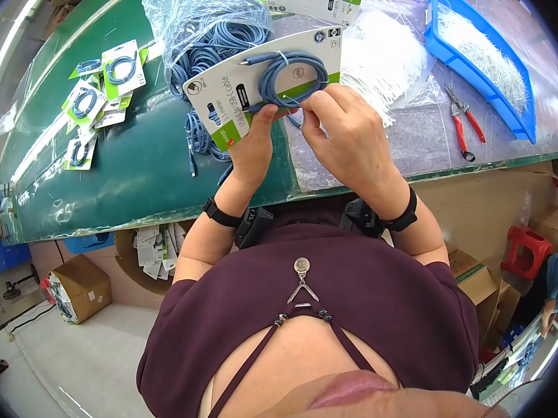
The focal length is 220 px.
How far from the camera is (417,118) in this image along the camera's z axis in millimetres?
329

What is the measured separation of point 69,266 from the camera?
1.13m

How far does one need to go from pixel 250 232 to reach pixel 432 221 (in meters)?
0.28

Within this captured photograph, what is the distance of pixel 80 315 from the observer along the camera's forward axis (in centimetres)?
96.9

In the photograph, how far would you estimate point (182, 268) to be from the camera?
0.32 metres

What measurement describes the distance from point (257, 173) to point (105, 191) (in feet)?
1.54

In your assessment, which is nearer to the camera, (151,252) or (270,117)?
(270,117)

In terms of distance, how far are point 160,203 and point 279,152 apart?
0.28 m

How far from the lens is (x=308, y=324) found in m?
0.18

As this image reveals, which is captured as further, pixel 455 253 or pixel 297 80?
pixel 455 253

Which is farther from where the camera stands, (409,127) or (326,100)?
(409,127)

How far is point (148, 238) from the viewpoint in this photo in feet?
2.88

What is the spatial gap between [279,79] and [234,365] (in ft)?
0.94

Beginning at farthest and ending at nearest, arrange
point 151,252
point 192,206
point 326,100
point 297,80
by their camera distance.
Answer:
point 151,252
point 192,206
point 297,80
point 326,100

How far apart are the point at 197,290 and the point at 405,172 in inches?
15.47

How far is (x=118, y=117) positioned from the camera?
36.5cm

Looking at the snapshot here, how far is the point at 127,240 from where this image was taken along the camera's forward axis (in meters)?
0.88

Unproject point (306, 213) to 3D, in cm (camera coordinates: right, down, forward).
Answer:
(5.3, 0.9, 40.5)

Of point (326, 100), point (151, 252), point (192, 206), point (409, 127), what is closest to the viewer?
point (326, 100)

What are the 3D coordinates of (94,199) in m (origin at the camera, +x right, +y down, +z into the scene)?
(-0.529, -0.024, 0.445)

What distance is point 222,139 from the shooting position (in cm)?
21.8

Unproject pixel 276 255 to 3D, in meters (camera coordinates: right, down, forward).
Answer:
(-0.003, 0.057, 0.259)

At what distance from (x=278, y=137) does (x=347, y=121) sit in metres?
0.22
